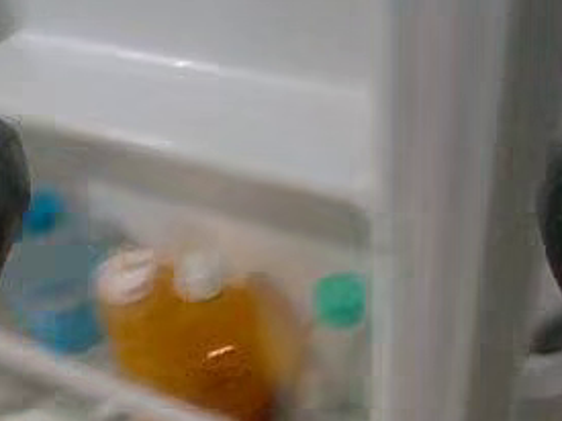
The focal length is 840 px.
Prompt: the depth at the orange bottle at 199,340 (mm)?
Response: It's about 556 mm away.

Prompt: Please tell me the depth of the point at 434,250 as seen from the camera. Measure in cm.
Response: The point at 434,250 sits about 40.5 cm away.

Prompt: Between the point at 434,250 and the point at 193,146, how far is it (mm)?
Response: 127 mm

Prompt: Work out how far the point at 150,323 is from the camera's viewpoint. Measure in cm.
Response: Looks like 55.6 cm.

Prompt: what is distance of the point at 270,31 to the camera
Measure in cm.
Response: It's 42.5 cm away.

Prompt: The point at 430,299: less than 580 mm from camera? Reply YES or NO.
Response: YES

